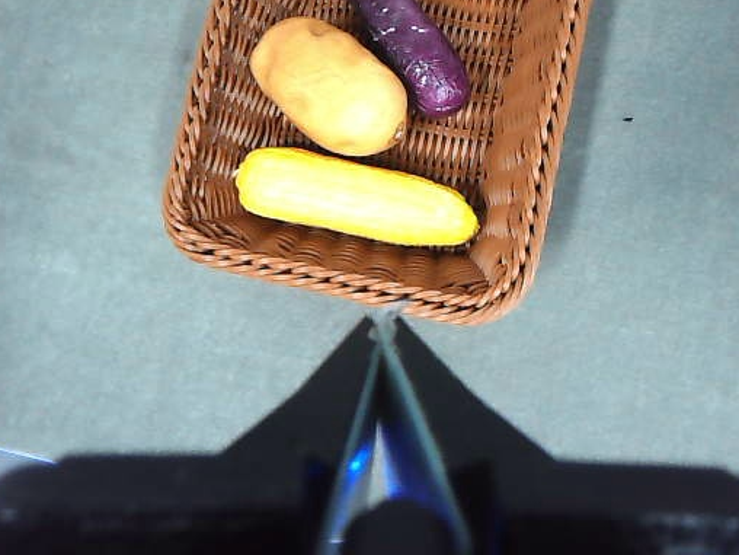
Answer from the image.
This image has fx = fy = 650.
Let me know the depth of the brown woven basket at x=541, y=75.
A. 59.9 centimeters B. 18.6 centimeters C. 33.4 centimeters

C.

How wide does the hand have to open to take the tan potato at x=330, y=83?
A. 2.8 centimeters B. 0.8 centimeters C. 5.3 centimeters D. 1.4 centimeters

C.

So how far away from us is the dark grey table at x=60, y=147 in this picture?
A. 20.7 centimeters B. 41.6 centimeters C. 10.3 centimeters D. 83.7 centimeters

B.

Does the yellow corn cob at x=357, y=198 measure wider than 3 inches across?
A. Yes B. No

B.

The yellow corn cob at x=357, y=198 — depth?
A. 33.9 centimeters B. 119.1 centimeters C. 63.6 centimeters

A.

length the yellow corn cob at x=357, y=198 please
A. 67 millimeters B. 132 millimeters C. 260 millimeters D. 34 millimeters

B.

